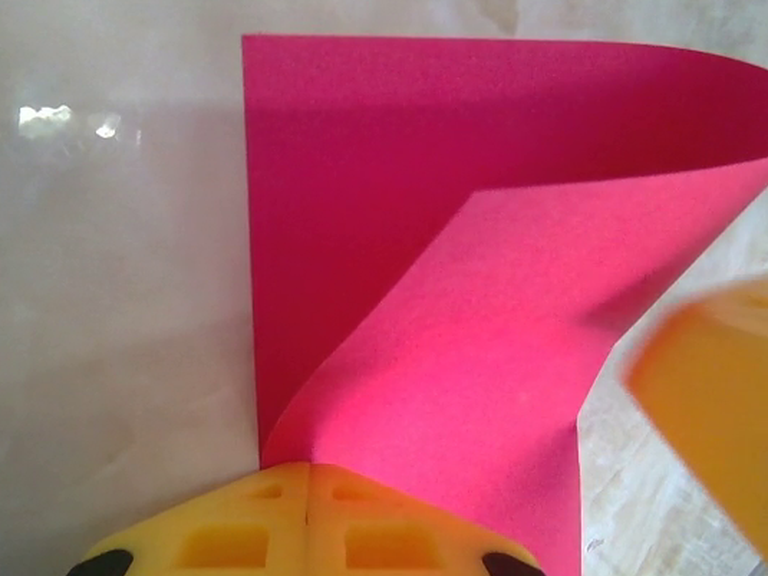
> Relative to the gripper, how far over to the left or right is the pink paper sheet at pixel [475, 207]? Reply in plain English.
2.8 centimetres right, approximately.
> State the up/down offset of the pink paper sheet at pixel [475, 207] from the gripper's pointing line in the gripper's frame. Reply in plain English.
Shift 4.2 centimetres up to line up.
> Would the pink paper sheet at pixel [475, 207] remain out ahead of the end effector after it moves 1 centimetre forward?
yes
